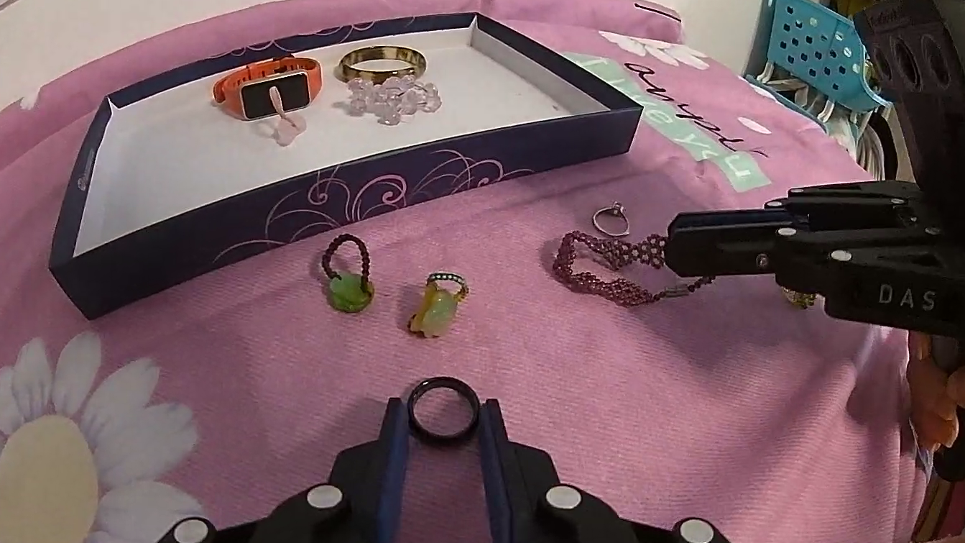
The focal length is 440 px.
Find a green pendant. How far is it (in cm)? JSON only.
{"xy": [346, 295], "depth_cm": 15.0}
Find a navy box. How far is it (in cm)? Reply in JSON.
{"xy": [178, 190], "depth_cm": 19.0}
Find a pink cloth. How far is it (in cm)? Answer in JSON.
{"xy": [753, 415], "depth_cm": 13.1}
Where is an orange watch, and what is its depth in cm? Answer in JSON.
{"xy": [242, 93], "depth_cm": 21.9}
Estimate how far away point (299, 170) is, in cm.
20.3
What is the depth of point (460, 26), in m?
0.312
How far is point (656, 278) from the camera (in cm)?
17.2
